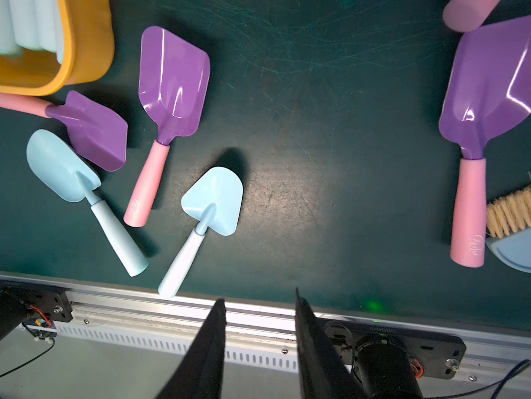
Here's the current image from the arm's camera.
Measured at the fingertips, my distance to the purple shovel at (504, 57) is 26 cm.
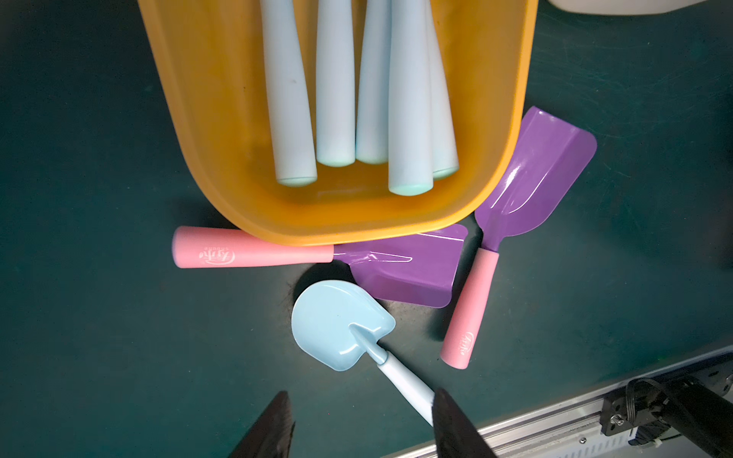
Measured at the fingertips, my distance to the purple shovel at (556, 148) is 21 cm.
